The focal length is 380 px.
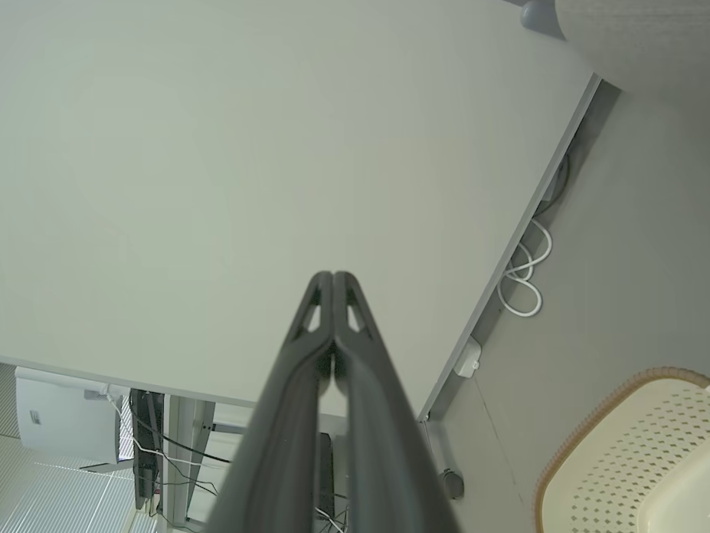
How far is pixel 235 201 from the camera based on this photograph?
694 millimetres

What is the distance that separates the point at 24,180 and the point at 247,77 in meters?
0.460

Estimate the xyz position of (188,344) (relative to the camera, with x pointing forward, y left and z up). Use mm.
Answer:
(850, 391, -182)

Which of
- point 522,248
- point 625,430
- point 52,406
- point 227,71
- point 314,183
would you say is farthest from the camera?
point 52,406

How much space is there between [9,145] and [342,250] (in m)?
0.628

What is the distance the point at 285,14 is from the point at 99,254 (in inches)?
22.50

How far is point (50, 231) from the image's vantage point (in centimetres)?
68.9

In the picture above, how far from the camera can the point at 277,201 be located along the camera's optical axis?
2.299 feet

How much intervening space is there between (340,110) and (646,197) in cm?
50.6

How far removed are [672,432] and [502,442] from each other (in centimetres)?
42.0

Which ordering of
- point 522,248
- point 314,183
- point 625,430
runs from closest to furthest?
point 625,430, point 314,183, point 522,248

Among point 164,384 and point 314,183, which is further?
point 164,384

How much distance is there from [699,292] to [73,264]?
1.055 m

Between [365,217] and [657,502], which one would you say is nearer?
[657,502]

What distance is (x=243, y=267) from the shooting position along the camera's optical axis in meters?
0.764

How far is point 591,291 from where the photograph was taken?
2.153 feet

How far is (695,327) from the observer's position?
484 mm

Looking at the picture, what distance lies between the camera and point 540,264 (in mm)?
796

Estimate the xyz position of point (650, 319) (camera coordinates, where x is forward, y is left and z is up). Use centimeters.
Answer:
(54.6, -42.5, -7.6)

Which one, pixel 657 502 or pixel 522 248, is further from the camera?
pixel 522 248

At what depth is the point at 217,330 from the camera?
83.6cm

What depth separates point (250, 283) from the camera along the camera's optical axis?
2.571ft

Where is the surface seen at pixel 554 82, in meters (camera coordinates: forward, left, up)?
(0.639, -0.338, 0.313)
